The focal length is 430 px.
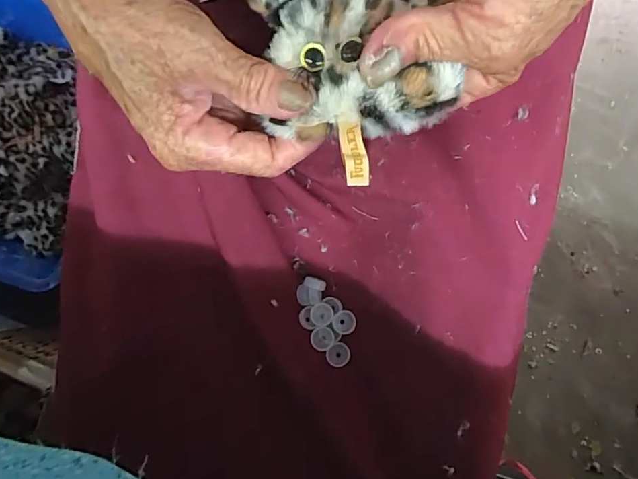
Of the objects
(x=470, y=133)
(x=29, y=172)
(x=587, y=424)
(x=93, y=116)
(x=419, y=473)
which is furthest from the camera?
(x=29, y=172)

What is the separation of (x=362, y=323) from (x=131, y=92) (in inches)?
7.89

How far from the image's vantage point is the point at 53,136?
858mm

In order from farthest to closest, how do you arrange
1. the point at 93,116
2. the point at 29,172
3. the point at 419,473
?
the point at 29,172, the point at 93,116, the point at 419,473

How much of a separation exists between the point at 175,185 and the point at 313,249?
0.106 metres

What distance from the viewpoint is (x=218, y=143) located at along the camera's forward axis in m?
0.195

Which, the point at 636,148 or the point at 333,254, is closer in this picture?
the point at 333,254

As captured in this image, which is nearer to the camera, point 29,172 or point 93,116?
point 93,116

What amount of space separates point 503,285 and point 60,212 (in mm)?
906

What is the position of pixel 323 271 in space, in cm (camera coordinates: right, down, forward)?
(0.4, 2.4, 31.8)

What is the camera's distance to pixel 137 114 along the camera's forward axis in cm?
19.1

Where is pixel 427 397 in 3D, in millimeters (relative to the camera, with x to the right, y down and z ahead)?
(70, 101, 267)

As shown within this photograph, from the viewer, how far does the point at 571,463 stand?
763 millimetres

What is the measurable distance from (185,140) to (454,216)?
153mm

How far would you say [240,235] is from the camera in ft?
0.935

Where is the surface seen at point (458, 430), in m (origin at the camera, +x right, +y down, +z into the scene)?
(0.086, 0.117, 0.254)

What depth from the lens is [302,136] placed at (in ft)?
0.652

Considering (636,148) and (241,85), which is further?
(636,148)

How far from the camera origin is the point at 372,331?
29.7 cm

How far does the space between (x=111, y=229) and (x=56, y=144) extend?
2.262 ft

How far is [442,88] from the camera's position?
0.568ft

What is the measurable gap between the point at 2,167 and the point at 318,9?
0.923 meters

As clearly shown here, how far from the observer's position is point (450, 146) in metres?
0.245
